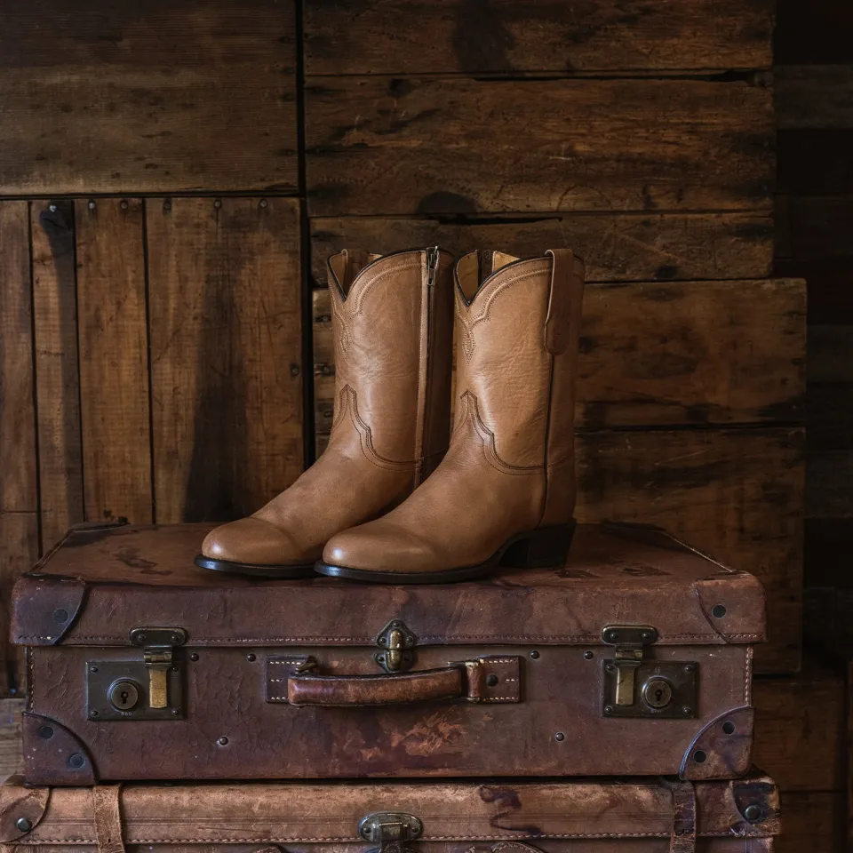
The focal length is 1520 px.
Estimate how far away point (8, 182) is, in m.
1.735
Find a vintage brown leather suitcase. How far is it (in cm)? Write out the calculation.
Pixel: (386, 669)
Endpoints: (28, 664), (748, 669)
Size in the image = sqrt((748 - 28)^2 + (669 - 664)^2) = 720 px
Actual size: about 64.2 cm
Depth = focal length * actual size / size in the image = 1520 * 64.2 / 720 = 135.5 cm
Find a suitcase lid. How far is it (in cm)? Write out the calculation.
Pixel: (358, 614)
Endpoints: (17, 593), (763, 598)
Size in the image = sqrt((763 - 17)^2 + (598 - 593)^2) = 746 px
Actual size: about 66.7 cm
Depth = focal length * actual size / size in the image = 1520 * 66.7 / 746 = 135.9 cm
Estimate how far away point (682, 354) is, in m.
1.758
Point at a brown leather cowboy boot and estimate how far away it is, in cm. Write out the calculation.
Pixel: (490, 438)
Endpoints: (434, 582), (562, 251)
Size in the image = sqrt((562 - 434)^2 + (582 - 251)^2) = 355 px
Actual size: about 33.2 cm
Depth = focal length * actual size / size in the image = 1520 * 33.2 / 355 = 142.2 cm
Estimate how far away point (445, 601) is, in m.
1.354
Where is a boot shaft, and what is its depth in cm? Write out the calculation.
Pixel: (522, 362)
Endpoints: (508, 255), (546, 524)
Size in the image = sqrt((546 - 508)^2 + (524 - 255)^2) = 272 px
Actual size: about 25.6 cm
Depth = focal length * actual size / size in the image = 1520 * 25.6 / 272 = 143.1 cm
